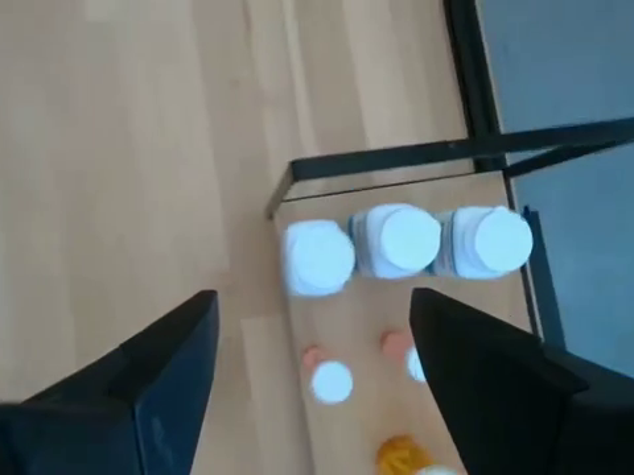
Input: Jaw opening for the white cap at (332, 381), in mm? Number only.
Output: 27
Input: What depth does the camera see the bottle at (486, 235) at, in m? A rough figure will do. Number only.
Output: 0.27
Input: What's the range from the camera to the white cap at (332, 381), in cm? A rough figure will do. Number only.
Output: 28
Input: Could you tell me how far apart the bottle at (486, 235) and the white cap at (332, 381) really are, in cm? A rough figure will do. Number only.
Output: 13
